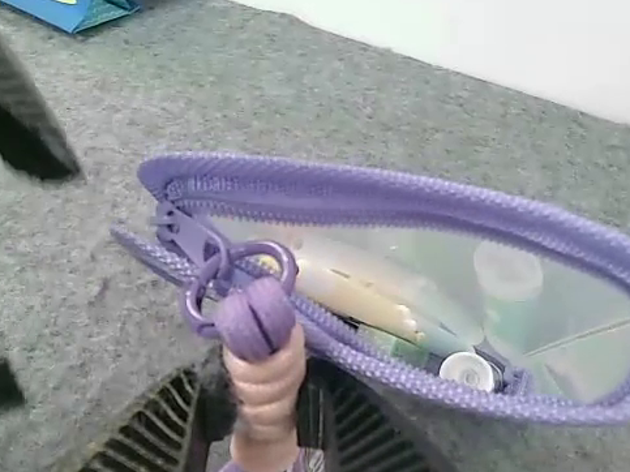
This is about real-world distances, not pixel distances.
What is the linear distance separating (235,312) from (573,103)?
46.3 cm

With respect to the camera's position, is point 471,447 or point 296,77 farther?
point 296,77

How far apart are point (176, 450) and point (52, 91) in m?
0.446

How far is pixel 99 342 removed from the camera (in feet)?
1.023

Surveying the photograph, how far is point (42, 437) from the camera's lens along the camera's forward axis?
0.275 meters

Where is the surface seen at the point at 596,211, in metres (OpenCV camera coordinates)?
(0.192, -0.016, 0.404)

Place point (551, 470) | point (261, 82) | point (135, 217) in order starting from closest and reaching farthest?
point (551, 470) → point (135, 217) → point (261, 82)

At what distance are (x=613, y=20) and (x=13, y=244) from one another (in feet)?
1.460

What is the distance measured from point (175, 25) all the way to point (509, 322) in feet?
1.359

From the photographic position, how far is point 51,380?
0.970ft

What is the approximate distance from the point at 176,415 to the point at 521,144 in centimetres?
40.8

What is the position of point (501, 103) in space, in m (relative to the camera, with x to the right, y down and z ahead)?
(0.154, -0.109, 0.493)

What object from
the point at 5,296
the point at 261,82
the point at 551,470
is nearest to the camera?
the point at 551,470

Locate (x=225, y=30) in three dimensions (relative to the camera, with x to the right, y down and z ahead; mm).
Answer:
(-84, -192, 555)

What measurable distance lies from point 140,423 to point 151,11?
1.808 feet

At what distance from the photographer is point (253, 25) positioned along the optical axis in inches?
22.29

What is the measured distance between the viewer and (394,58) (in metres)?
0.538

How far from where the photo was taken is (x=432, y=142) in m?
0.451

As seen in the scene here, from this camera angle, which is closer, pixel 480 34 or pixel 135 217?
pixel 135 217

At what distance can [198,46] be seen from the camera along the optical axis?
534 millimetres

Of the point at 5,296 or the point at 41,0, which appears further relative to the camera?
the point at 41,0

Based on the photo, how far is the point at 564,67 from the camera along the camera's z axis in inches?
18.94

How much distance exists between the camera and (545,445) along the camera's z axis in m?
0.284
